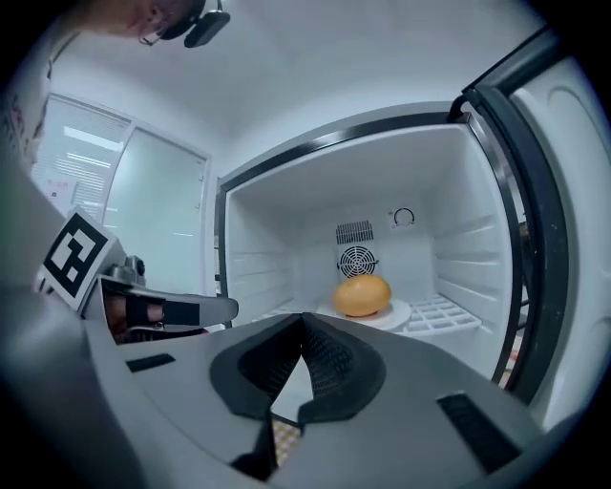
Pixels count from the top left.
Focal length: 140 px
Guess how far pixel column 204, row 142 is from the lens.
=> It's roughly 1395 millimetres from the lens.
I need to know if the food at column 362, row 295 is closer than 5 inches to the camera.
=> nope
